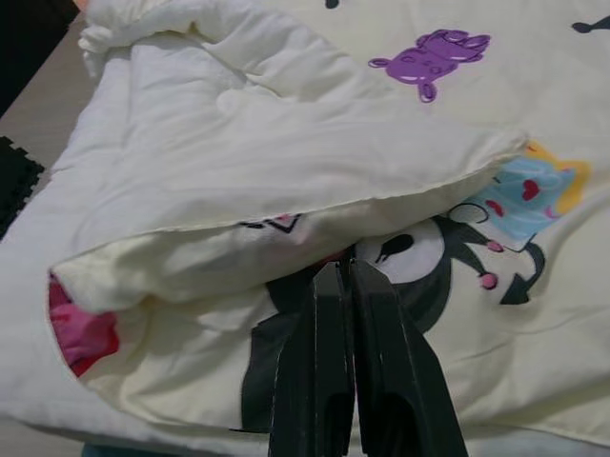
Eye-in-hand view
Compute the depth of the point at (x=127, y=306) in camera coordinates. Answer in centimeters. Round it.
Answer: around 21 cm
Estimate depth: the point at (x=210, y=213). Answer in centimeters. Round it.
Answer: around 22 cm
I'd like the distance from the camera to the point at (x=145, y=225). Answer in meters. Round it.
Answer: around 0.22 m
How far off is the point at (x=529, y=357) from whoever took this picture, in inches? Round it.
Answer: around 8 in
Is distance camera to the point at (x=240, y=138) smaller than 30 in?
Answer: yep
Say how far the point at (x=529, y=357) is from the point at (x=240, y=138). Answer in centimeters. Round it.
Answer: around 26 cm
